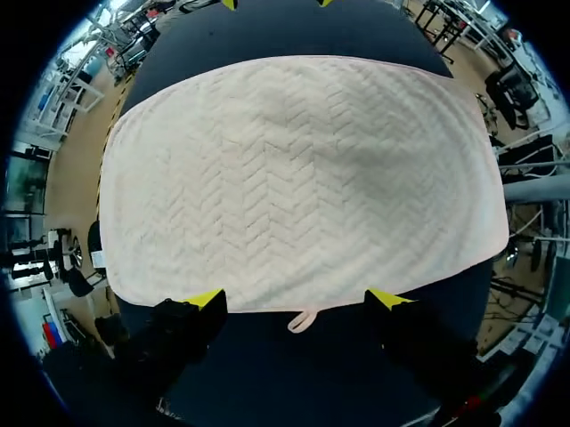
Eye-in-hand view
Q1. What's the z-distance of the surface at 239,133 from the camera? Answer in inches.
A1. 7.5 in

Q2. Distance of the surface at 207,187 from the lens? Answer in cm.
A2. 19.1 cm

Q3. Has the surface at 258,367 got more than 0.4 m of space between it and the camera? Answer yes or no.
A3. No

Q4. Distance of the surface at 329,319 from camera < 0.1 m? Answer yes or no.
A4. No

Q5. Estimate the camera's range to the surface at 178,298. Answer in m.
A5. 0.191 m

